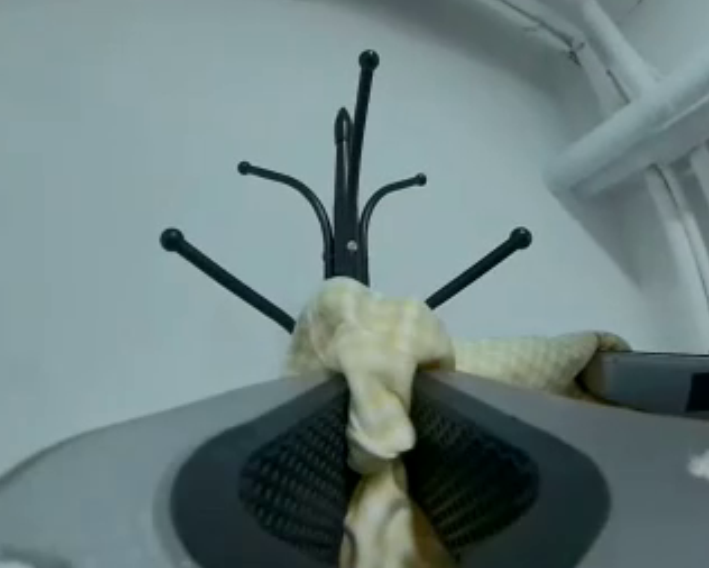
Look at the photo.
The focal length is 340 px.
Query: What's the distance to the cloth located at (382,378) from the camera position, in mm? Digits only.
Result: 102
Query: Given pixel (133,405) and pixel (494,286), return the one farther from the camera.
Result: pixel (494,286)
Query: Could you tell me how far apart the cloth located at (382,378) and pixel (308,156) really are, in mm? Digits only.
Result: 866
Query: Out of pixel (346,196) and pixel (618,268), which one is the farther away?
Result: pixel (618,268)
